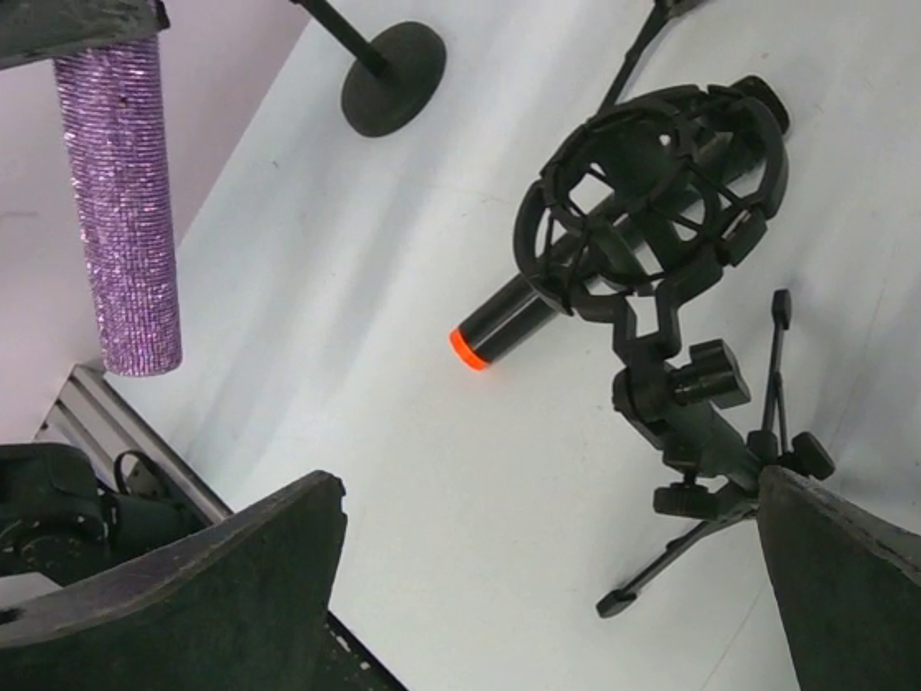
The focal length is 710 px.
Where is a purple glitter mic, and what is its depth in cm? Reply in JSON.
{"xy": [107, 78], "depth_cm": 29.1}
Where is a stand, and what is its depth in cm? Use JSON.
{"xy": [399, 70], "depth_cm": 61.1}
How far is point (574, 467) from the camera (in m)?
0.42
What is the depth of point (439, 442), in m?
0.48
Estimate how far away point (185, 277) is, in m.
0.71
